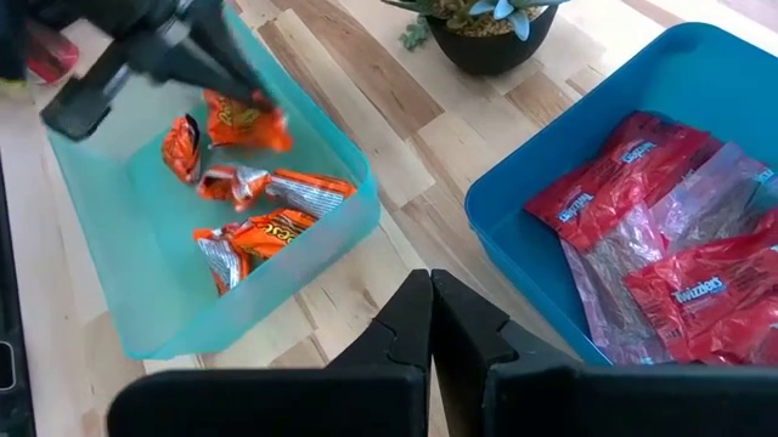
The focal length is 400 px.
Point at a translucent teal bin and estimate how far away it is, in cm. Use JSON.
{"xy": [141, 211], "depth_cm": 35.6}
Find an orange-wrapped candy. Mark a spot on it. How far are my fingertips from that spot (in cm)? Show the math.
Where the fingertips would meet: at (435, 286), depth ≈ 10.9 cm
Orange-wrapped candy: at (179, 143), depth ≈ 34.7 cm
Ahead = object depth − fingertip depth = 34.7 − 10.9 = 23.8 cm
Right of the fingertips ≈ -20.3 cm
Down from the fingertips ≈ -8.5 cm
Straight-line distance = √(ahead² + right² + down²) = √(23.8² + (-20.3)² + (-8.5)²) = 32.4 cm
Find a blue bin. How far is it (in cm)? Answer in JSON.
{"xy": [698, 78], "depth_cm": 24.5}
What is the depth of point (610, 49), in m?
0.317
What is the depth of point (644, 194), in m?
0.248
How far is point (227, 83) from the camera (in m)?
0.265
